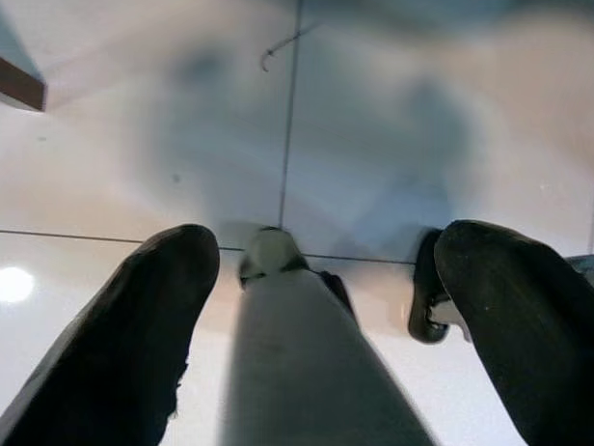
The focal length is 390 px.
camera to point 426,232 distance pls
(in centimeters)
64.9 centimeters

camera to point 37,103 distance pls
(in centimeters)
53.8 centimeters

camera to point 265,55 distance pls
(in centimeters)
59.8 centimeters

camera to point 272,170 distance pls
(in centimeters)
60.2 centimeters

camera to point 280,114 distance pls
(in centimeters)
60.2 centimeters

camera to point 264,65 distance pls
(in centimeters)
59.7 centimeters

